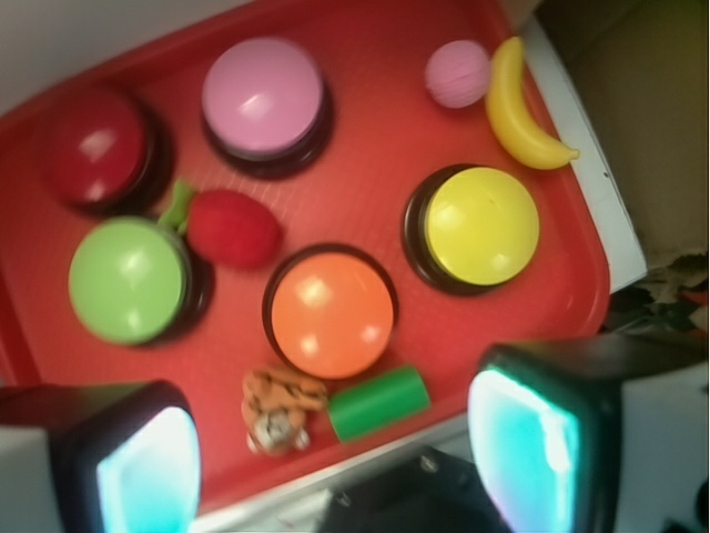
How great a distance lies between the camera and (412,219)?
0.23 meters

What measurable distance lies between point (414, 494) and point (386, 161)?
0.22 m

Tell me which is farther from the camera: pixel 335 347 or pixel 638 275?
pixel 638 275

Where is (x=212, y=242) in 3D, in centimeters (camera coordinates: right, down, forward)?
(-7.4, -1.7, 21.8)

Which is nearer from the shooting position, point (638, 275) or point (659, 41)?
point (659, 41)

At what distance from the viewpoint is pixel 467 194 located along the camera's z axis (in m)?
0.22

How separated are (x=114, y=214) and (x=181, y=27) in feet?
0.43

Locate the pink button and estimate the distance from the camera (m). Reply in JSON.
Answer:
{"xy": [263, 97], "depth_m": 0.217}

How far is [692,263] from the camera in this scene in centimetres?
23.9

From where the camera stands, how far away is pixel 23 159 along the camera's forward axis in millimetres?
242

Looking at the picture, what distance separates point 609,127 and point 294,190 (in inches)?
9.60

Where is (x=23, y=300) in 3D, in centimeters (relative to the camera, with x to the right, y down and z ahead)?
(-22.1, 2.0, 24.1)

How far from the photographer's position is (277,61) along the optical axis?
21.8cm

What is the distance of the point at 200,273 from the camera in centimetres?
23.4

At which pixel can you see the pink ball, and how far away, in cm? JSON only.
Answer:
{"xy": [458, 74], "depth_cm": 22.5}

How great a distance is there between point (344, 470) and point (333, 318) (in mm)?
111

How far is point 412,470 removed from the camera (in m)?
0.23

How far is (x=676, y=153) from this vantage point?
22.3 cm
